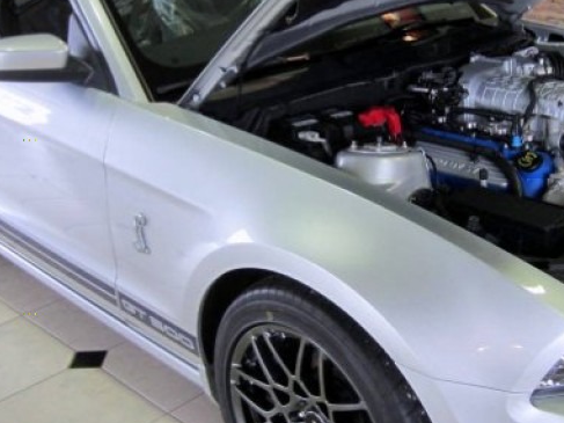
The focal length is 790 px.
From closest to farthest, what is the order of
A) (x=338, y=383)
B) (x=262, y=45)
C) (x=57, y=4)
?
(x=338, y=383), (x=262, y=45), (x=57, y=4)

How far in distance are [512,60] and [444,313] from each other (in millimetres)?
1104

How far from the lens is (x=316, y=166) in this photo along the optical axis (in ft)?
5.32

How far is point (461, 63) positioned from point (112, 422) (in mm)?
1430

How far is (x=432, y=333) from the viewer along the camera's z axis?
1322mm

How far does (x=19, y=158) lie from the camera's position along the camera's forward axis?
2305 mm

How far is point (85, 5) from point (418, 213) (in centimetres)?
109

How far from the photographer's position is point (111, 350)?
105 inches

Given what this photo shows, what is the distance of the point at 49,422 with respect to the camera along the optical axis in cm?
235

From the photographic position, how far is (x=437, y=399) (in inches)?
52.5

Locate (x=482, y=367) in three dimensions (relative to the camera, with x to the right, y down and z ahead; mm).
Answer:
(328, 256, 1271)

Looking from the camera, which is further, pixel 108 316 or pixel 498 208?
pixel 108 316

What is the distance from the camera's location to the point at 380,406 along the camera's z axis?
1438 millimetres

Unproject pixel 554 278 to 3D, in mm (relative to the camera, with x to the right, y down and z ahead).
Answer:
(469, 117, 1319)

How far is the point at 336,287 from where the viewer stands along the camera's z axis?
4.73 ft

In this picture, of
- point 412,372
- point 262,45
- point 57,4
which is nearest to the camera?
point 412,372

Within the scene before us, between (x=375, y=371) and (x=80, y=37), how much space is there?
3.96 feet

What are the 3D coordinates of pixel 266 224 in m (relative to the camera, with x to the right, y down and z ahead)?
(-0.03, 0.02, 1.57)

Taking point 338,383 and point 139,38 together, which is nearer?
point 338,383

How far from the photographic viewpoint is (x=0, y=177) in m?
2.46

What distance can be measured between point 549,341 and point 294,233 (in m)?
0.53

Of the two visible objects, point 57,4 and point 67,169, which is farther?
point 57,4

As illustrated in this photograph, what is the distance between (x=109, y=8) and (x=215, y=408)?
1143 mm
